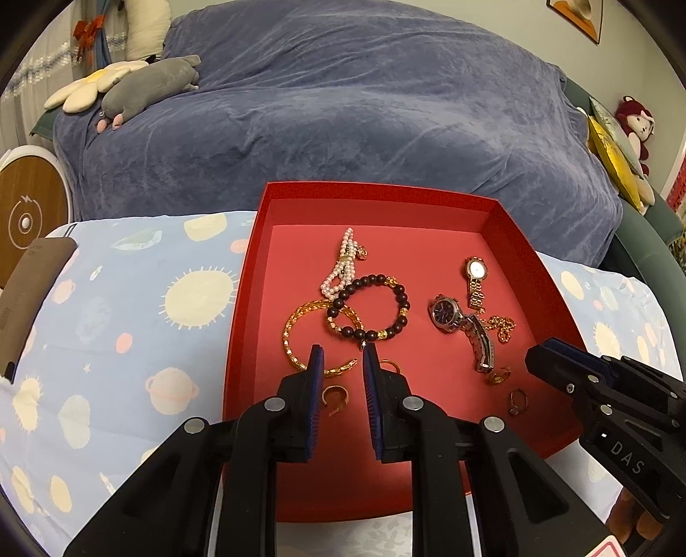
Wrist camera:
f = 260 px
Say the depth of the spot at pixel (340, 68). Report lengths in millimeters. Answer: 696
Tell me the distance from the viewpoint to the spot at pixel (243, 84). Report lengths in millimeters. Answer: 704
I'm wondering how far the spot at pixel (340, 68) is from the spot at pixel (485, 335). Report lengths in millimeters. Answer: 961
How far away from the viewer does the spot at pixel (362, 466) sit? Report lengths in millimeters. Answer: 130
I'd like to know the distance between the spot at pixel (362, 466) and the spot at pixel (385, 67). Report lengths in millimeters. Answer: 1067
